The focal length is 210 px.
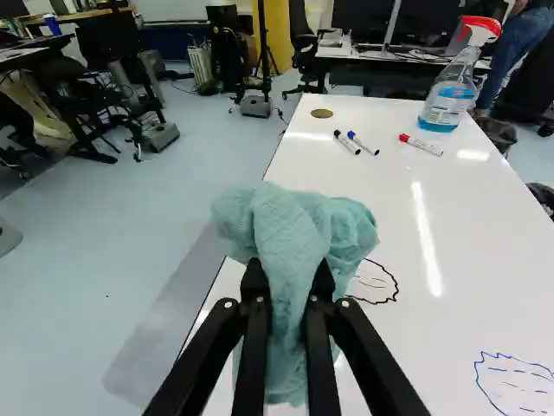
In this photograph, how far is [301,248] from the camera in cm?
14.2

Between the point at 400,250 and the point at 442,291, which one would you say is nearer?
the point at 442,291

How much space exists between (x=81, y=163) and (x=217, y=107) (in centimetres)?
159.5

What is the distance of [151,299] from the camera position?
105.8cm

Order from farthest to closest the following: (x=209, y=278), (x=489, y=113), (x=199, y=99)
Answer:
(x=199, y=99)
(x=489, y=113)
(x=209, y=278)

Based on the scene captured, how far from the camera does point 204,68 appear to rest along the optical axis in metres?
2.997

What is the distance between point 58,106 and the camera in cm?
157.6

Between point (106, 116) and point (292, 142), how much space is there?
3048 mm

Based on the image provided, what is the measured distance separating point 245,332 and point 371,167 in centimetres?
49.7

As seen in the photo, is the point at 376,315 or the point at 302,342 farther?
the point at 376,315

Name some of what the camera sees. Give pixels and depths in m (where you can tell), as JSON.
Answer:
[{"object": "black-capped pen", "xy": [347, 142], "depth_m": 0.571}, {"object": "blue-capped pen", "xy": [365, 144], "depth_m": 0.573}, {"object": "blue scribble", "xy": [514, 382]}, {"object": "round disc", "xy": [322, 113], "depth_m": 0.720}, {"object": "spray bottle", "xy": [446, 100], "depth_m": 0.566}, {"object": "black scribble", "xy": [378, 282], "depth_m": 0.313}]

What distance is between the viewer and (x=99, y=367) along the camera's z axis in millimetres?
860

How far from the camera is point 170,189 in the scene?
163.3cm

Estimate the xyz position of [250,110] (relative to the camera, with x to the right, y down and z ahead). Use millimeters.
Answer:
(-403, -1221, 2397)

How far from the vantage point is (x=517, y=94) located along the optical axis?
7.130ft

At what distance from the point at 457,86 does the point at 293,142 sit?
45.5 cm

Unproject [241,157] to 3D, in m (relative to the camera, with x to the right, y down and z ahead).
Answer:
(-0.403, -0.543, 1.922)

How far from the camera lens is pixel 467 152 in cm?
55.2
